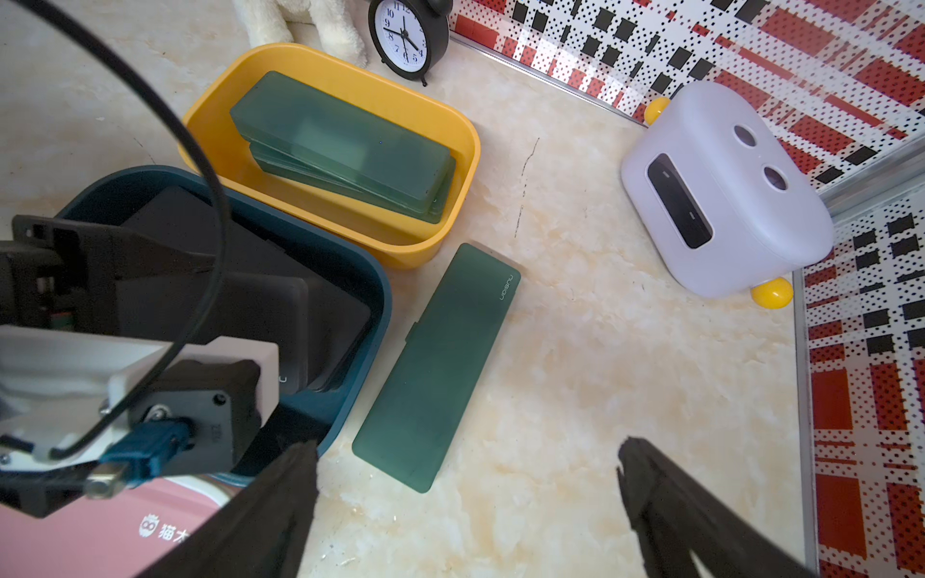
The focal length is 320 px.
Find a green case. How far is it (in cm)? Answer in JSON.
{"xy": [403, 440], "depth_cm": 25.6}
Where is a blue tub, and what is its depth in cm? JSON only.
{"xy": [120, 193], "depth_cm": 26.0}
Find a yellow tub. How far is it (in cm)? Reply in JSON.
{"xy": [207, 119], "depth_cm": 29.6}
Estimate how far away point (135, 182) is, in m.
0.262
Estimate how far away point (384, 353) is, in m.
0.298
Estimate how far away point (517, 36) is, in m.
0.487
